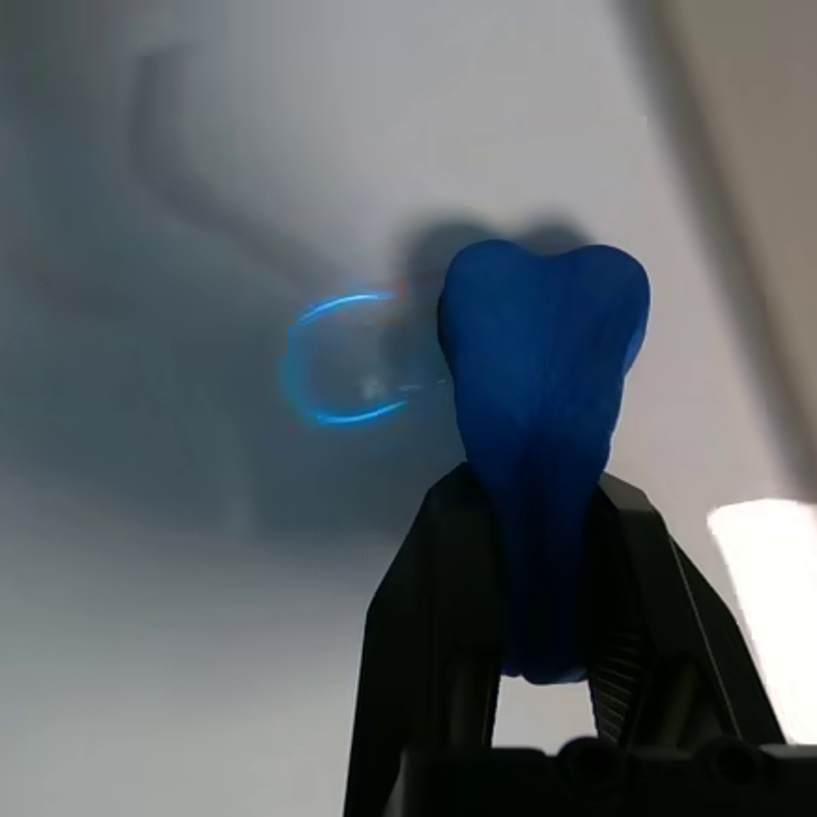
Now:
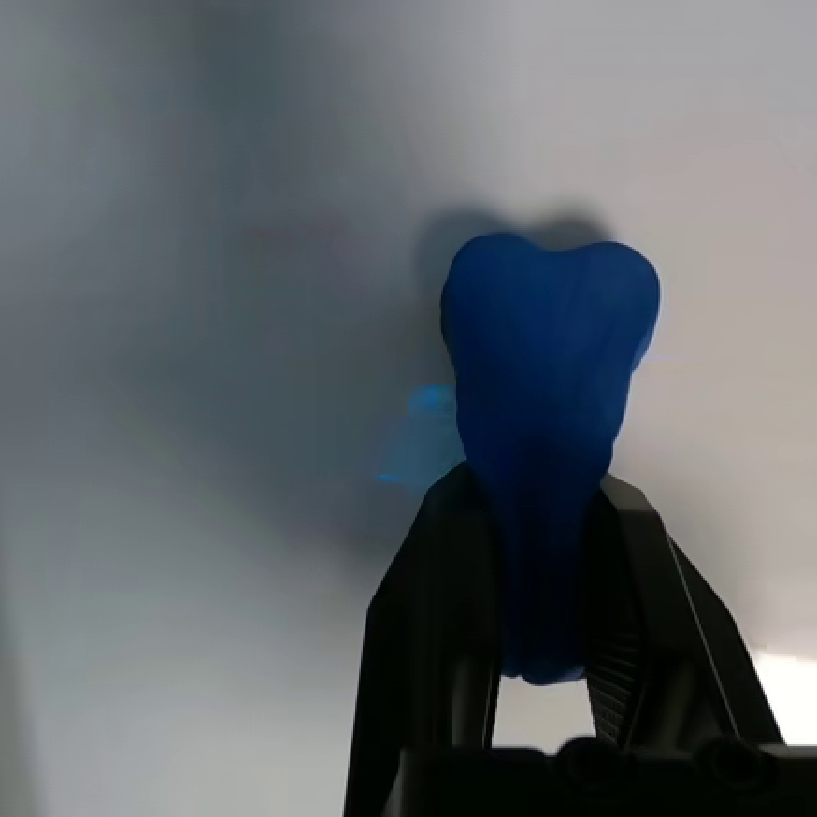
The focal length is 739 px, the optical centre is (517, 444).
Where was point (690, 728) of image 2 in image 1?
on the gripper
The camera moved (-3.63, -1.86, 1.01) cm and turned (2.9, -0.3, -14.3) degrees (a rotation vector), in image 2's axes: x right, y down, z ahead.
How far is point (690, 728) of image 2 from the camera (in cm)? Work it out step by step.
In image 1: it moves with the camera, so can't triangulate
Depth ≈ 8.9 cm
